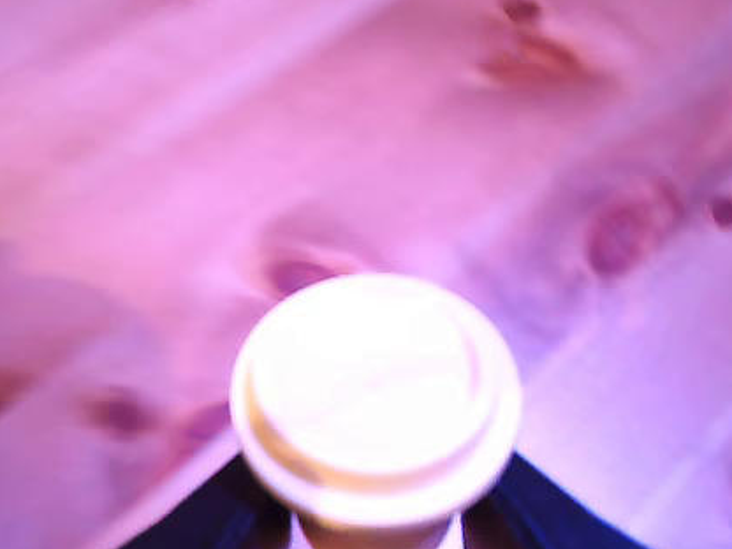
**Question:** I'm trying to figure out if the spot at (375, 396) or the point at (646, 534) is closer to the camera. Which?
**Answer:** the spot at (375, 396)

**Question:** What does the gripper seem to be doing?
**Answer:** Holding a round white object

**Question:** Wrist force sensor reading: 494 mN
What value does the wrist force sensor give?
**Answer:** The wrist force sensor reads 494 mN.

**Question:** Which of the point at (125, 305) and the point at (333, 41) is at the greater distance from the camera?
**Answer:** the point at (333, 41)

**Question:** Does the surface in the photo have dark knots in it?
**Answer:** Yes, several dark knots can be seen in the surface.

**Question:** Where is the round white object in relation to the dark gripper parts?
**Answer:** Between the dark gripper parts

